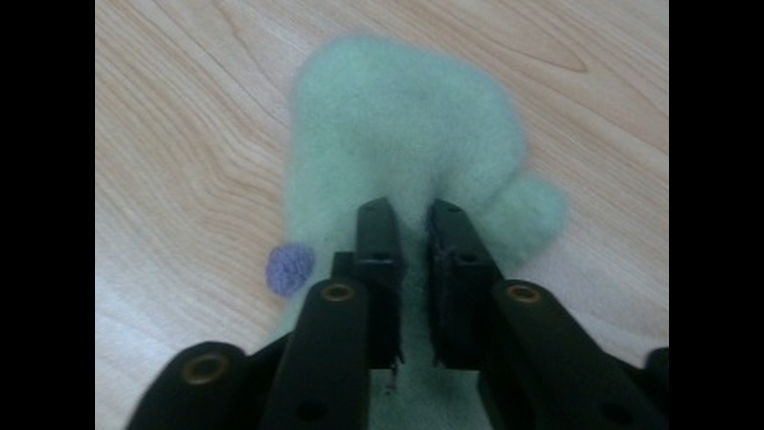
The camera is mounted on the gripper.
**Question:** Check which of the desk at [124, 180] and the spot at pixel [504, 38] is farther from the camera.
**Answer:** The spot at pixel [504, 38].

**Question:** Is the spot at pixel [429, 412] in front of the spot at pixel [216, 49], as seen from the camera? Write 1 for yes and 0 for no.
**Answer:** 1

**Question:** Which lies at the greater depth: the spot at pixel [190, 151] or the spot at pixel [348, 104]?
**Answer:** The spot at pixel [190, 151].

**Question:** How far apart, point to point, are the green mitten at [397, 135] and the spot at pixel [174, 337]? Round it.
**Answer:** 9 cm.

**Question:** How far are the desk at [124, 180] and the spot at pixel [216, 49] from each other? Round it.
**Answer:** 5 cm.

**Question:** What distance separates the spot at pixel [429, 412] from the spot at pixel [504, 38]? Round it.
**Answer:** 13 cm.

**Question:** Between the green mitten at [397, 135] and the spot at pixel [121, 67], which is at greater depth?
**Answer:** The spot at pixel [121, 67].

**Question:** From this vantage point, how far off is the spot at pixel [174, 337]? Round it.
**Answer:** 11 cm.

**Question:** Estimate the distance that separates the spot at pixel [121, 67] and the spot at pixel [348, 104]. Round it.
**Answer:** 9 cm.

